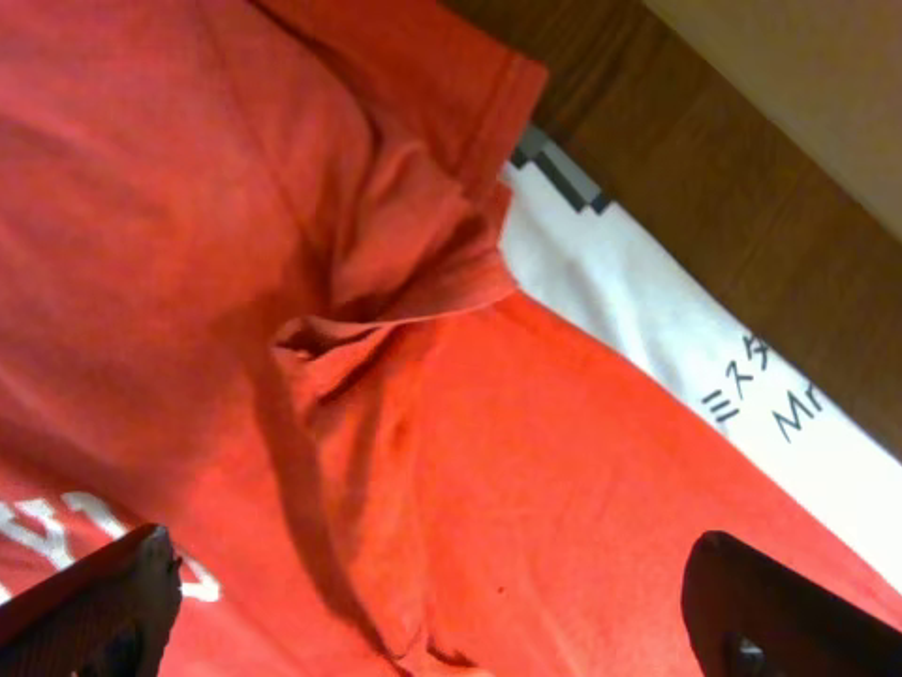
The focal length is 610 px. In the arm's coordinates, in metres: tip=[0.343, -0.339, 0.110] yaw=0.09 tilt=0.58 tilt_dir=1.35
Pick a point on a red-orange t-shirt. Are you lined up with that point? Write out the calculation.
Red-orange t-shirt: at (186, 326)
Going straight down, the gripper lands at: (371, 489)
Offset right in the image ≈ -0.056 m
Offset up in the image ≈ 0.048 m
Image right, in the arm's axes = (cos(yaw), sin(yaw)) = (cos(0.09), sin(0.09)) = (0.996, 0.090)
Image up, in the arm's axes = (-sin(yaw), cos(yaw)) = (-0.090, 0.996)
Move = offset right × image right + offset up × image up = -0.056 × (0.996, 0.090) + 0.048 × (-0.090, 0.996) = (-0.060, 0.043) m
Goal = tip + move = (0.343, -0.339) + (-0.060, 0.043) = (0.283, -0.296) m
Length of the move = √((-0.060)² + 0.043²) = 0.074 m
Lined up (within 0.02 m)? 0.074 ≥ 0.02, so no
